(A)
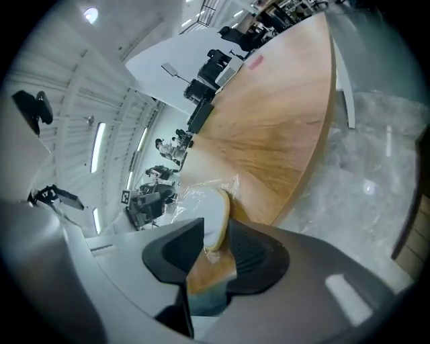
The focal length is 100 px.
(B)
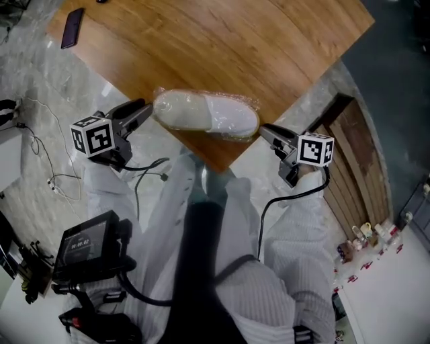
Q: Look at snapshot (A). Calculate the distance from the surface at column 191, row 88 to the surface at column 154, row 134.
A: 2.98 meters
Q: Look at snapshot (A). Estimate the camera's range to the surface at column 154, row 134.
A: 4.04 meters
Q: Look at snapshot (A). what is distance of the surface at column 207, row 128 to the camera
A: 0.56 meters
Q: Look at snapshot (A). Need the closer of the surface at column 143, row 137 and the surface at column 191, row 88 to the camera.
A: The surface at column 191, row 88
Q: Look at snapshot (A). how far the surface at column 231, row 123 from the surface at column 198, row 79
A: 3.23 meters
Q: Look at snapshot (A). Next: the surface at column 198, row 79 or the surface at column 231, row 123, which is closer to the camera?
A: The surface at column 231, row 123
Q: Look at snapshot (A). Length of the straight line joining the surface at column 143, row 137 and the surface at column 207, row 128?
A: 4.75 meters
